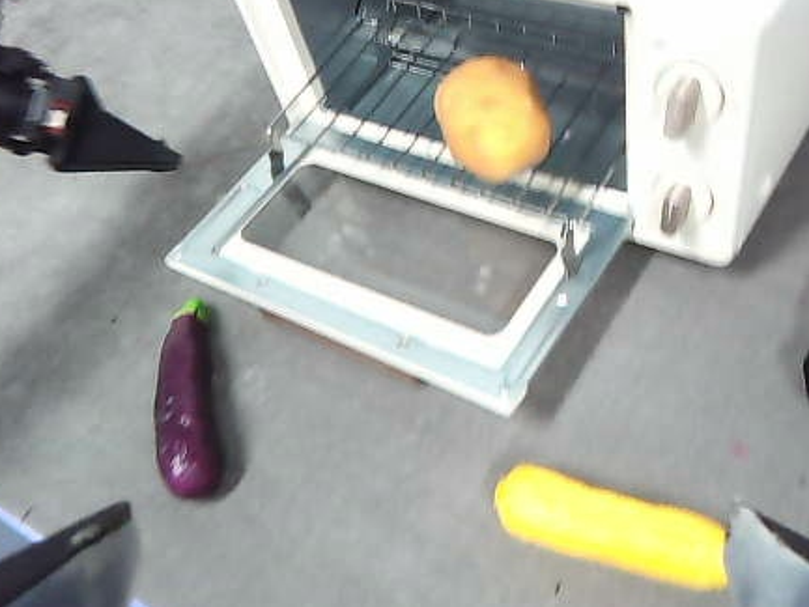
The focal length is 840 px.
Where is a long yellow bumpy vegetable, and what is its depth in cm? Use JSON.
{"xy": [610, 527], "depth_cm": 43.7}
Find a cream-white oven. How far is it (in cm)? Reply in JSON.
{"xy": [757, 30], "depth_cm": 38.5}
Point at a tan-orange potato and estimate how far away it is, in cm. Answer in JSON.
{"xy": [494, 118], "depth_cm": 48.4}
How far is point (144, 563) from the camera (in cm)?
51.5
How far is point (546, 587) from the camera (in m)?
0.461
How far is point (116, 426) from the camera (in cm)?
57.8
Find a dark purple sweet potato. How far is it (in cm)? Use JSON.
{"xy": [187, 400], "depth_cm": 53.7}
